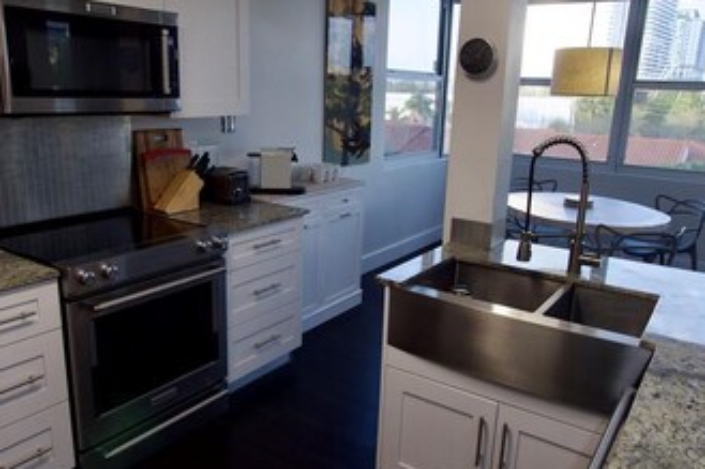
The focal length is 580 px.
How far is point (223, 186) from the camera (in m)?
3.12
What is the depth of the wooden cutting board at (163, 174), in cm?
293.4
